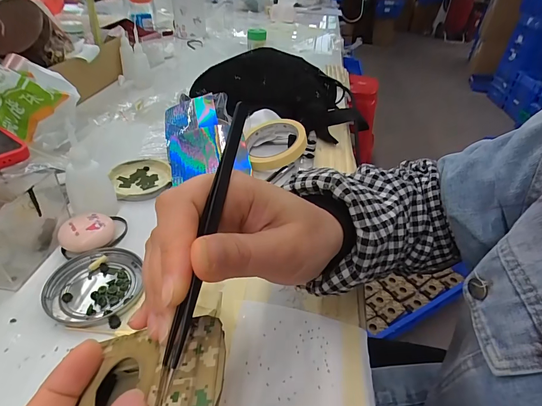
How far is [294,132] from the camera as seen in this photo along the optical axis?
486 millimetres

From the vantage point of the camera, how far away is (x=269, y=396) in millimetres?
228

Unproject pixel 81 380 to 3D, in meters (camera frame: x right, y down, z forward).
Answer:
(-0.086, 0.081, 0.149)

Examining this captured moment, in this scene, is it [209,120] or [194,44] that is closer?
[209,120]

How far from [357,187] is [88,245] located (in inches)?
9.94

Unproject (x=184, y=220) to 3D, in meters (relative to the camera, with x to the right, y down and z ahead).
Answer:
(-0.037, 0.007, 0.138)

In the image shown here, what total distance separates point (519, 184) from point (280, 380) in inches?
8.95

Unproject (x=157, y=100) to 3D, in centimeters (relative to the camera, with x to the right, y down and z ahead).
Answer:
(-19.7, -17.9, 57.3)

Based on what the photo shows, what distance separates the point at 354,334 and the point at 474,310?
0.09 metres

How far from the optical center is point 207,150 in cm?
43.6

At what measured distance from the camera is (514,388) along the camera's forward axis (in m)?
0.21

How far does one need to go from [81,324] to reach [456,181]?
33.9 centimetres

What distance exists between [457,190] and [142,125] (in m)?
0.47

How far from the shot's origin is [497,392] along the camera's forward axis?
21.9cm

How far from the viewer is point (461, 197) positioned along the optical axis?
0.29m

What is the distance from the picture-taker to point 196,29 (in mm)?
1091

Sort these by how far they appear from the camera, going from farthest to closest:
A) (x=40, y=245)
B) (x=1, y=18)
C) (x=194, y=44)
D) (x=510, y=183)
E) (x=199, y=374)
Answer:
1. (x=194, y=44)
2. (x=1, y=18)
3. (x=40, y=245)
4. (x=510, y=183)
5. (x=199, y=374)

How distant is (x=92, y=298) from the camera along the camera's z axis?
0.28 meters

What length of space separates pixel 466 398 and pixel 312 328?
12.3 centimetres

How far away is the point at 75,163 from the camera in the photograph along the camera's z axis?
0.32m

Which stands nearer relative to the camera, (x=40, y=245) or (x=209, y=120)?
(x=40, y=245)

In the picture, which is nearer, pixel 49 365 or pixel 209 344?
pixel 209 344

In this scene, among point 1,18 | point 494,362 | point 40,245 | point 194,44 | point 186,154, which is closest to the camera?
point 494,362
